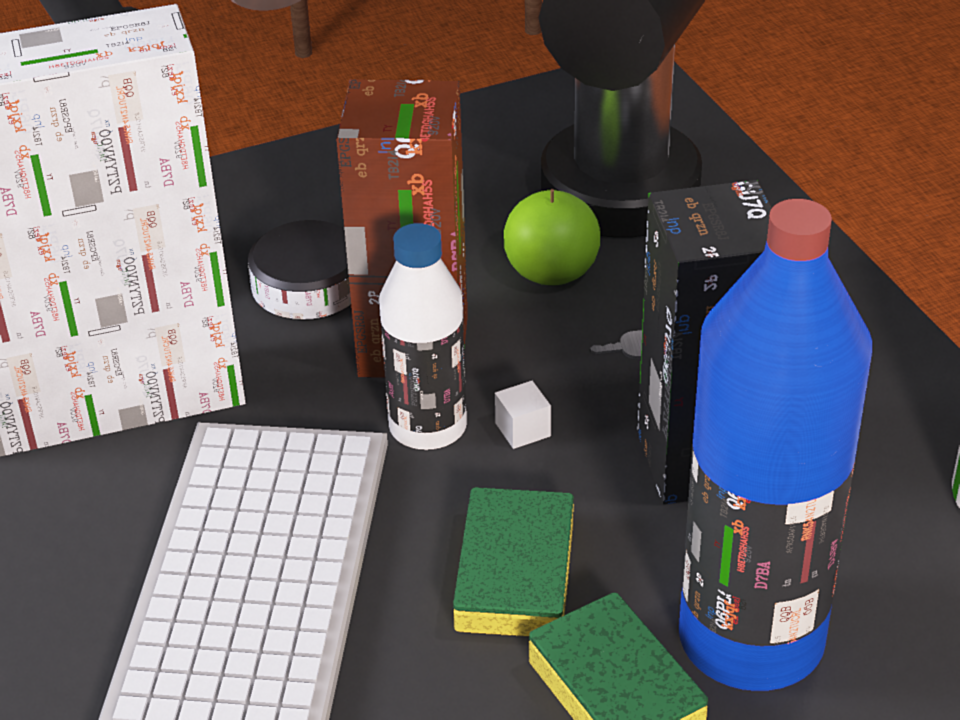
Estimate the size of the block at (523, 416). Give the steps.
Actual span ≈ 3.8 cm
Edges: (514, 387), (532, 441)
Apparent span = sqrt((532 - 514)^2 + (441 - 387)^2) = 57 px
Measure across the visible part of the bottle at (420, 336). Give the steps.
Actual span ≈ 5.3 cm
Edges: (382, 338), (463, 334)
Apparent span = sqrt((463 - 382)^2 + (338 - 334)^2) = 81 px
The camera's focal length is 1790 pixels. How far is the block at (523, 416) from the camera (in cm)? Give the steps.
Depth = focal length * actual span / apparent span = 1790 * 3.8 / 57 = 119.3 cm
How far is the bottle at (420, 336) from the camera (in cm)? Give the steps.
Depth = focal length * actual span / apparent span = 1790 * 5.3 / 81 = 117.1 cm
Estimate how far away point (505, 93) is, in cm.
154.2
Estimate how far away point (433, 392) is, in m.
1.175
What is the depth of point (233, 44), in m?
2.940
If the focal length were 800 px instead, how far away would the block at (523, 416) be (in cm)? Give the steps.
Depth = focal length * actual span / apparent span = 800 * 3.8 / 57 = 53.3 cm
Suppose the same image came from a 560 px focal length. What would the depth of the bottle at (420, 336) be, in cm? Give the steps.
Depth = focal length * actual span / apparent span = 560 * 5.3 / 81 = 36.6 cm
